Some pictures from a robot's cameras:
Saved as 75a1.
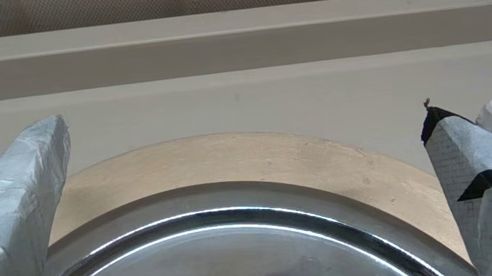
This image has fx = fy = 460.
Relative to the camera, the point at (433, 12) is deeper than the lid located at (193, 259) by 5.1 cm.
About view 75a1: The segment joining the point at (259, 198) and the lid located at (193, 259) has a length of 3.8 cm.
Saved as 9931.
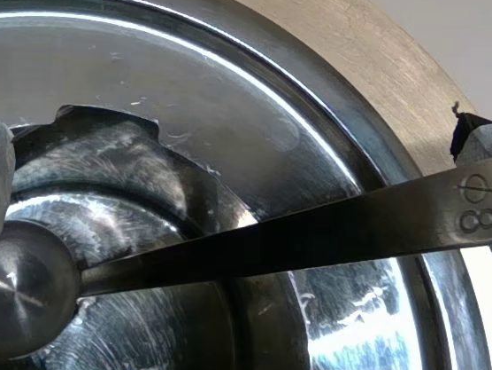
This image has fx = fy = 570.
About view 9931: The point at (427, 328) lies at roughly 16.9 cm from the camera.
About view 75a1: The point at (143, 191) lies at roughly 19.9 cm from the camera.
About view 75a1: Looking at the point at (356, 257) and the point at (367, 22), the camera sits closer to the point at (356, 257).
